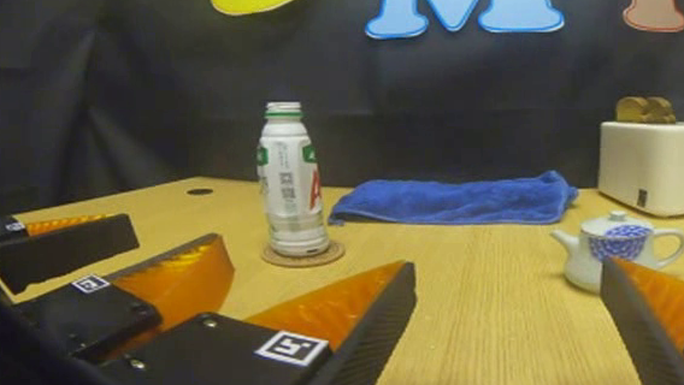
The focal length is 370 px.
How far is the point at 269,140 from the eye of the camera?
362 millimetres

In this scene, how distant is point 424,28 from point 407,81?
4.66 inches

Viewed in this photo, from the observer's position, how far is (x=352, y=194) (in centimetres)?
56.6

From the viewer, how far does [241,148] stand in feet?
2.735

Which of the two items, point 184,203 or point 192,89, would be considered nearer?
point 184,203

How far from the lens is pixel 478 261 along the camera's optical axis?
0.357 m

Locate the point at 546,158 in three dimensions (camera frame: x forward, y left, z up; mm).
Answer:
(594, -372, 68)

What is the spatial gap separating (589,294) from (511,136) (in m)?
0.435

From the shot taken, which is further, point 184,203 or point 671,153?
point 184,203

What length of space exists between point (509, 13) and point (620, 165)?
372 millimetres

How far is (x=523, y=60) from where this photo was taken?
0.553 meters

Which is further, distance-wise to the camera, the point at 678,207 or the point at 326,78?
the point at 326,78

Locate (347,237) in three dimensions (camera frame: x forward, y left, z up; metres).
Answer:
(0.471, -0.004, -0.065)

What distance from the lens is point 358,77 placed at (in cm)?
67.1

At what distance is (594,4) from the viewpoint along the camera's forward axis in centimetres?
46.7

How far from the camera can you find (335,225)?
20.48 inches

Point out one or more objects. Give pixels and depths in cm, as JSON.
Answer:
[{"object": "bottle", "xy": [292, 199], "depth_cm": 37.8}, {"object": "teapot", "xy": [611, 248], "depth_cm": 22.7}]

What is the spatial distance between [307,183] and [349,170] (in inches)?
14.53
